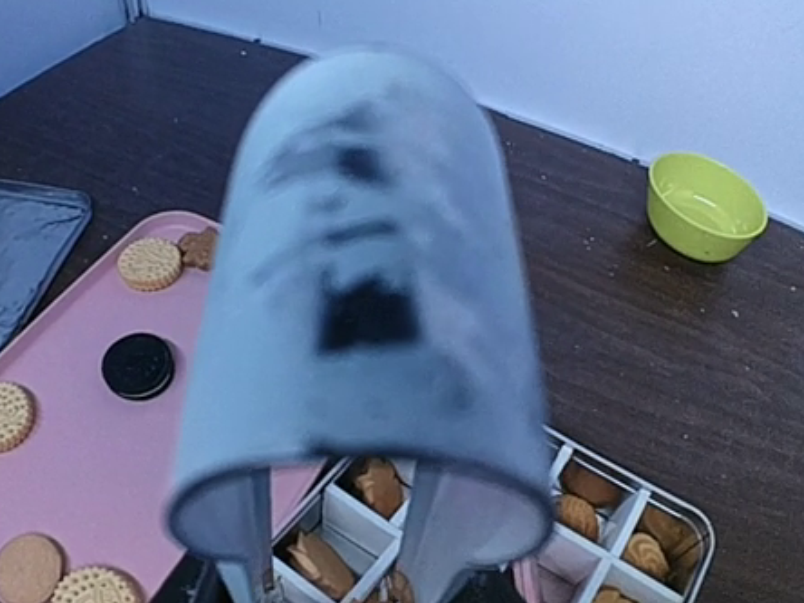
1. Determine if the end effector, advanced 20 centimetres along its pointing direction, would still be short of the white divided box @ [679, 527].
No.
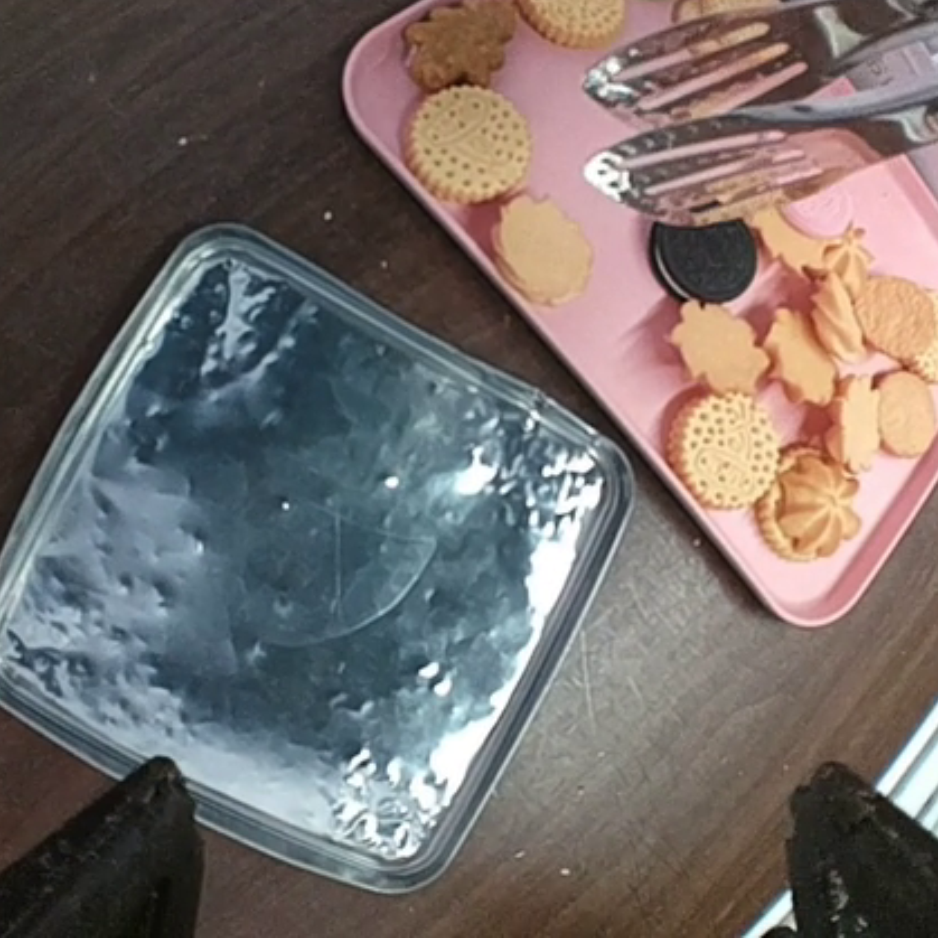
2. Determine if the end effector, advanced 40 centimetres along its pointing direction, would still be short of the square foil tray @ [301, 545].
No.
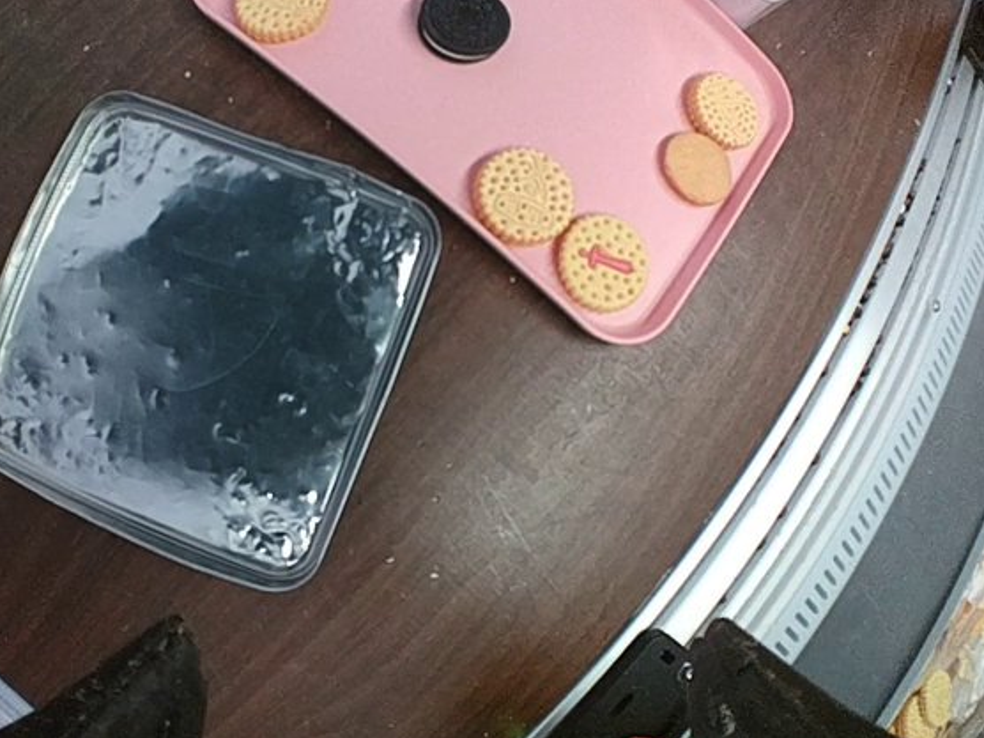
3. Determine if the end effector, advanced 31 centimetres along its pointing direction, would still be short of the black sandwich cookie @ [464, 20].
No.
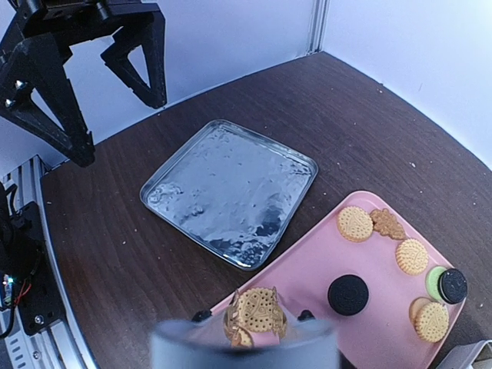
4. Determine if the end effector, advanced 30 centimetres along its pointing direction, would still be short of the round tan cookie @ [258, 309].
No.
